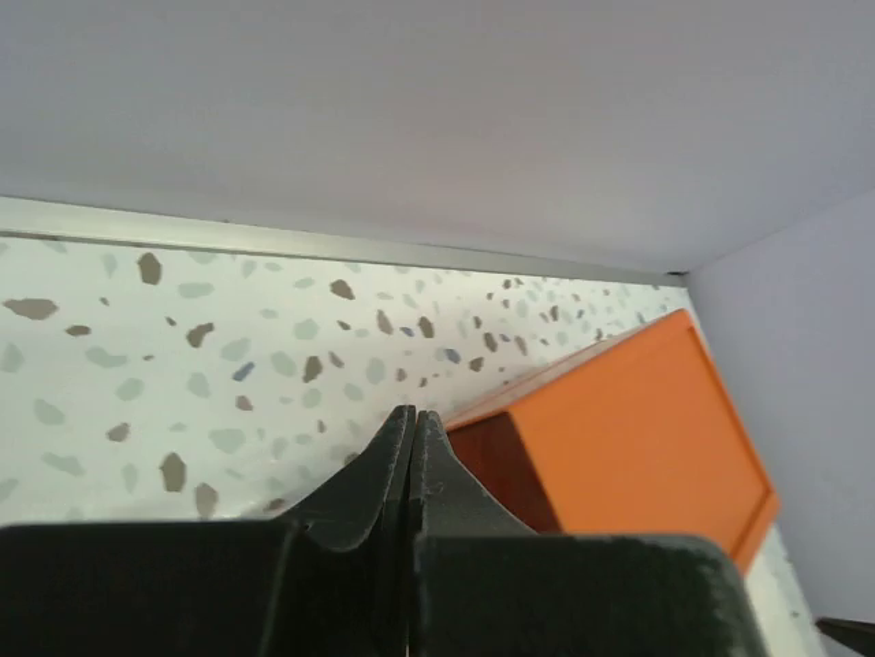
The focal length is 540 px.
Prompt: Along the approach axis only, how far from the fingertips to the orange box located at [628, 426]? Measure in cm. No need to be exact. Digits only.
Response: 8

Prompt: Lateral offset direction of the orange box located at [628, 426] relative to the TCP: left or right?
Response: right

